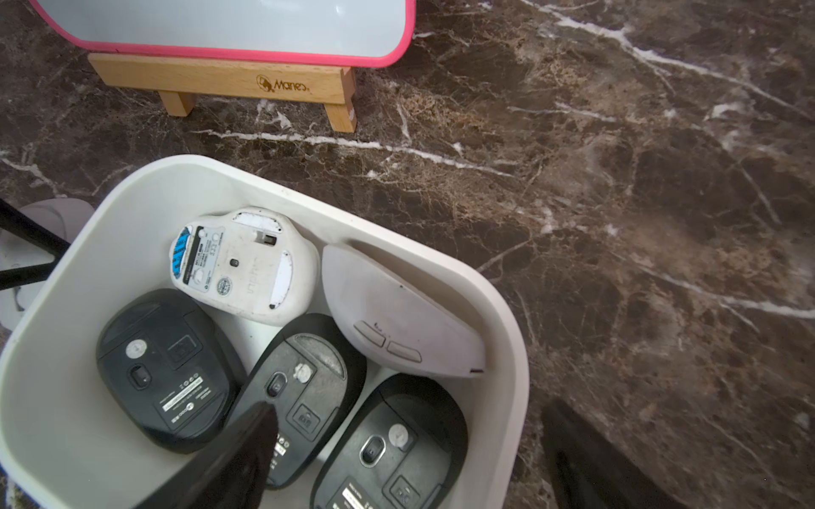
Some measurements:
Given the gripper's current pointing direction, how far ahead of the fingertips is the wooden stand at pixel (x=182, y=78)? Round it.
0.17 meters
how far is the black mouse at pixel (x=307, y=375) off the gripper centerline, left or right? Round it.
left 0.06 meters
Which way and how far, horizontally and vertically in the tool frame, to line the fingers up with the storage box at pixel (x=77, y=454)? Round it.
left 0.15 meters; down 0.05 meters
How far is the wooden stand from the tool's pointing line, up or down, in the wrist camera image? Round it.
up 0.10 meters
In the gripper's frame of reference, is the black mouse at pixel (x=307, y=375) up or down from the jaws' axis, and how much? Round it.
down 0.04 meters
